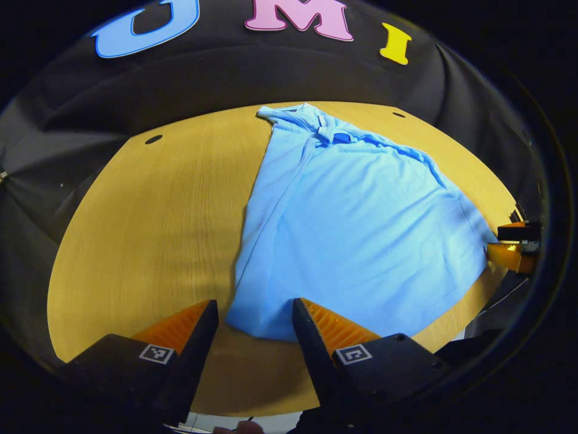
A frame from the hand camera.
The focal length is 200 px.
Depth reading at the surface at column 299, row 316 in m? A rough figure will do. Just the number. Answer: 0.12
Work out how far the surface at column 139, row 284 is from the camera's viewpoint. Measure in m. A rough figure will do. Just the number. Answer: 0.14
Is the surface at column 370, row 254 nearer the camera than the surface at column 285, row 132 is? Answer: Yes.
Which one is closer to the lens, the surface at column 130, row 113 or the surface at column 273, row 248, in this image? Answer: surface at column 273, row 248
